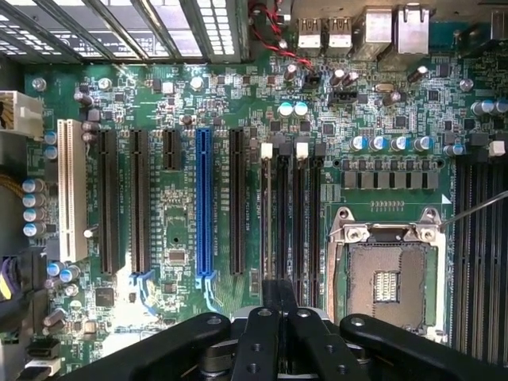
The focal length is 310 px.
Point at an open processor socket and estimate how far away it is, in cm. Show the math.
Pixel: (389, 279)
Endpoints: (327, 274), (445, 274)
Apparent size = 445 − 327 = 118 px
True size ≈ 7.7 cm
Distance from the camera = focal length × true size ÷ apparent size = 310 × 7.7 ÷ 118 = 20.2 cm
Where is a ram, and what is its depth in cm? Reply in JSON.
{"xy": [267, 214], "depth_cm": 19.9}
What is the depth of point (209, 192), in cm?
19.3
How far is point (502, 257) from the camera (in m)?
0.20
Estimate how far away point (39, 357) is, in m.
0.20
